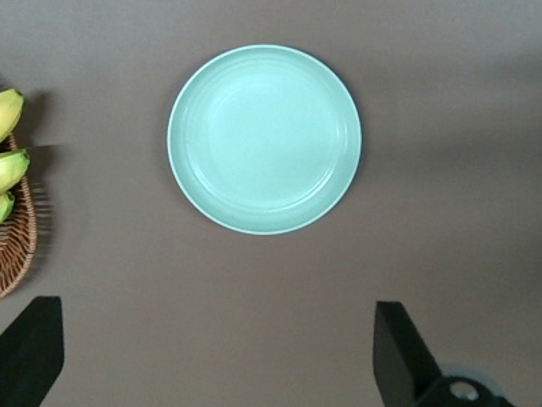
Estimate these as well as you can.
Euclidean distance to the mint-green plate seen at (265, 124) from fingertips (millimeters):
402
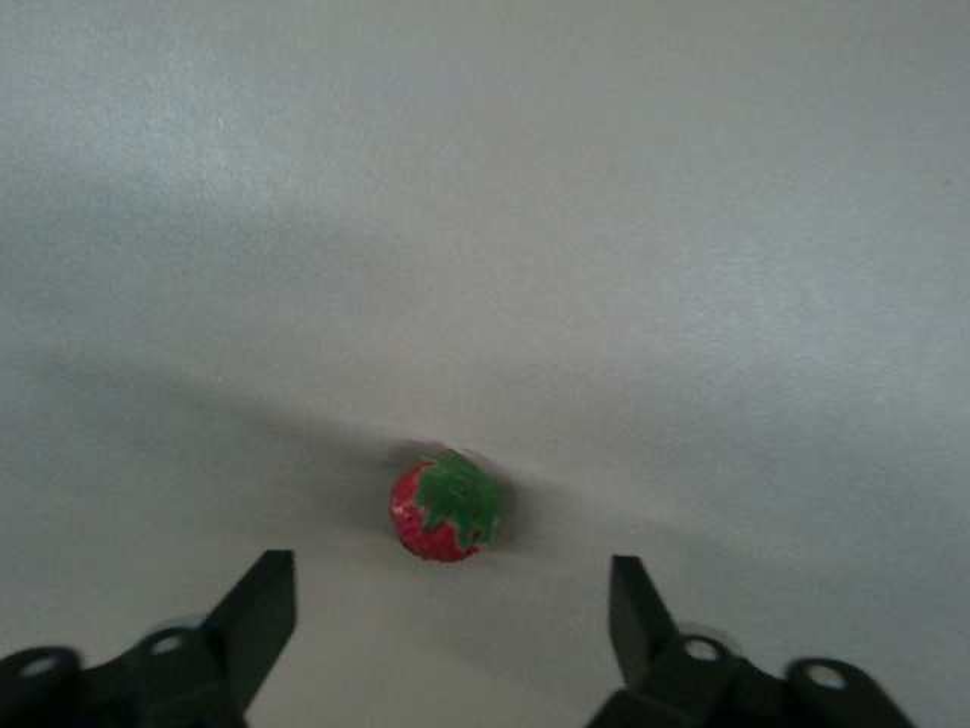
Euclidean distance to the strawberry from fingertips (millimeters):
26
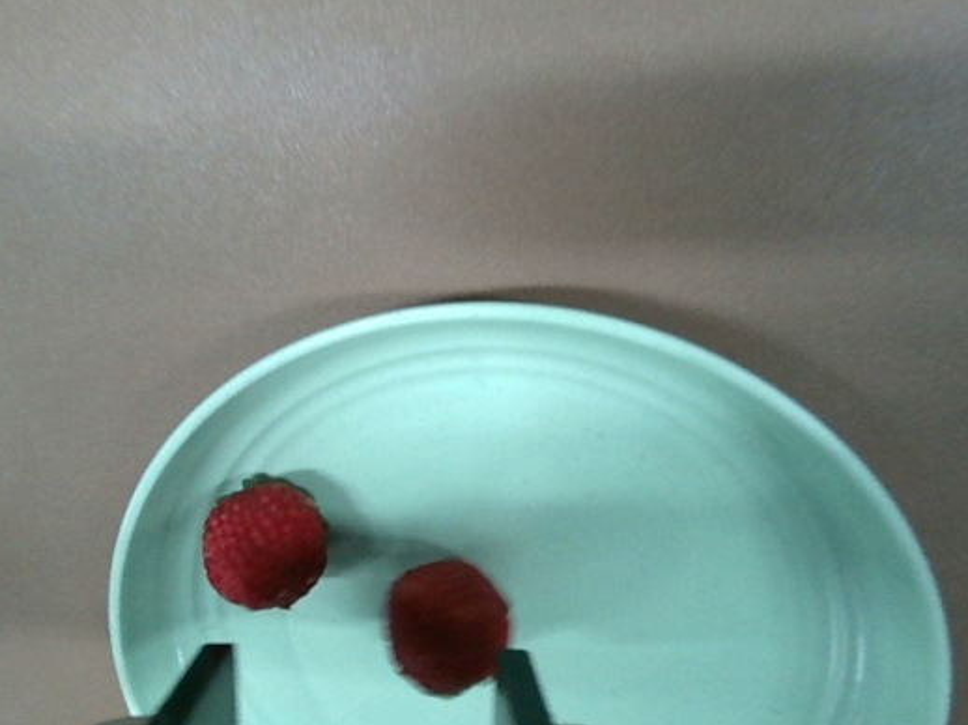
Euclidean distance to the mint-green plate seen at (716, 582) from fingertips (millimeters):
90
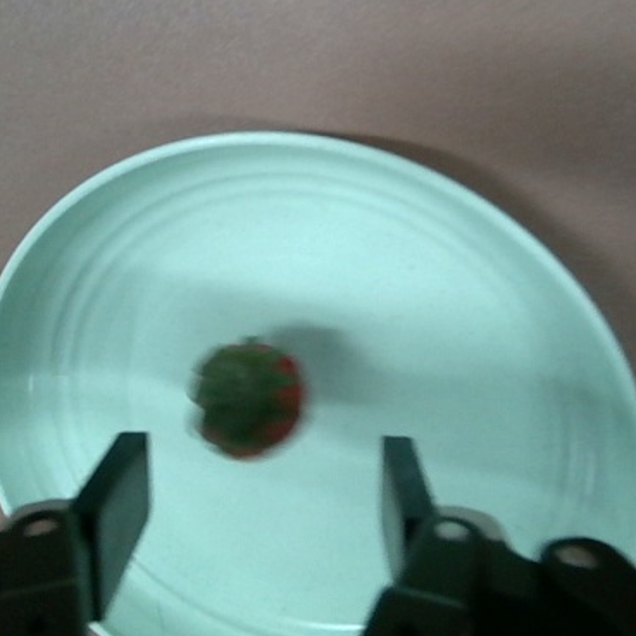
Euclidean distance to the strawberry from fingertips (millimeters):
28
